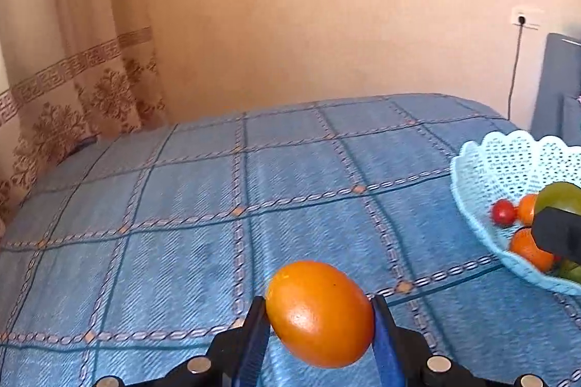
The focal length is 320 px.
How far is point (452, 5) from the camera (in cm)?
95.4
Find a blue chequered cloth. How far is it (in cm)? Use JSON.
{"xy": [146, 244], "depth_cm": 27.3}
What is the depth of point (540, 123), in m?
1.281
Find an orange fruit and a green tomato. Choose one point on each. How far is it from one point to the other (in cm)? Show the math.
Orange fruit: at (320, 314), depth ≈ 10.2 cm
Green tomato: at (563, 196), depth ≈ 10.9 cm
Gap across the image ≈ 11.6 cm
Depth gap = 10.9 - 10.2 = 0.7 cm
Total distance = √(gap across the image² + depth gap²) = √(11.6² + 0.7²) = 11.6 cm
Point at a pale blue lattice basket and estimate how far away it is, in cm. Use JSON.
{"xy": [512, 165], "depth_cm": 30.1}
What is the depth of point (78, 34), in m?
0.473
